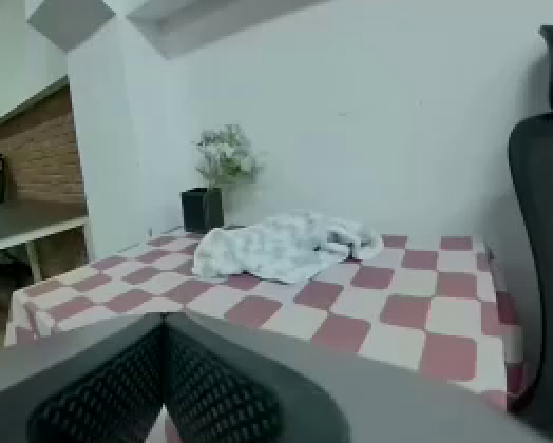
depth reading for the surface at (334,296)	0.550 meters
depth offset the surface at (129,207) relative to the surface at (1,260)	-1.463 meters
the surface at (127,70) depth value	0.850 meters
